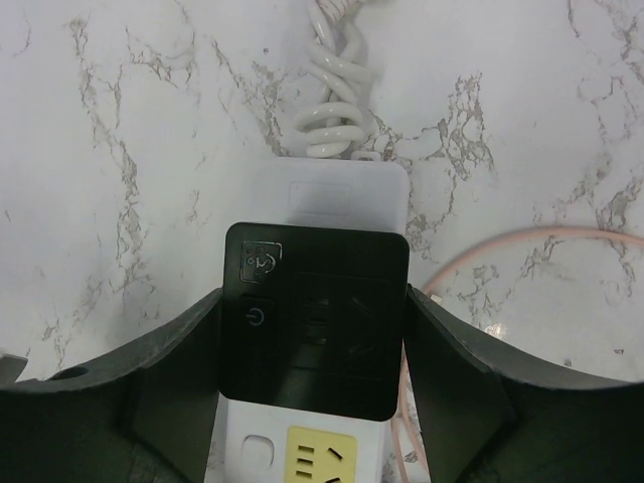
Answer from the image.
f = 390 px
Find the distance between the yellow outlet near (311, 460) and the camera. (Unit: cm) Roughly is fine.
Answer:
19 cm
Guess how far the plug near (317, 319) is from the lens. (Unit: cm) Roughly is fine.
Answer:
12 cm
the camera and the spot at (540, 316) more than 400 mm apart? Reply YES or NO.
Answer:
NO
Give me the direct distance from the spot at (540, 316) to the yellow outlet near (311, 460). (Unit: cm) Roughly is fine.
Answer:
13 cm
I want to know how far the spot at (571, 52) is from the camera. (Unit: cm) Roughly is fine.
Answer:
18 cm
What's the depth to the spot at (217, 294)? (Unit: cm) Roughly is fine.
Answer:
13 cm
